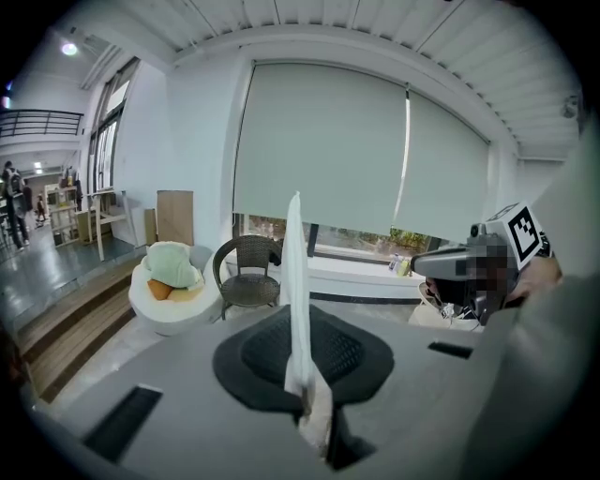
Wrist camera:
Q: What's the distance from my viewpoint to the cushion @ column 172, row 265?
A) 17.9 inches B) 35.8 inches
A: B)
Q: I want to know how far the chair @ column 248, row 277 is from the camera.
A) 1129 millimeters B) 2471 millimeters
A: A)
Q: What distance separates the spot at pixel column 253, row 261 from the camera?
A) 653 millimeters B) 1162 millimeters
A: B)
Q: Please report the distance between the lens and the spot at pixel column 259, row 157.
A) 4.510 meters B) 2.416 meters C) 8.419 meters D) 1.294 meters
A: D)
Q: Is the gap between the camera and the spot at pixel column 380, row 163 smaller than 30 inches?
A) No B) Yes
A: A)
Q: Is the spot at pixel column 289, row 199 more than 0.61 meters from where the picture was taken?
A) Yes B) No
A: A)
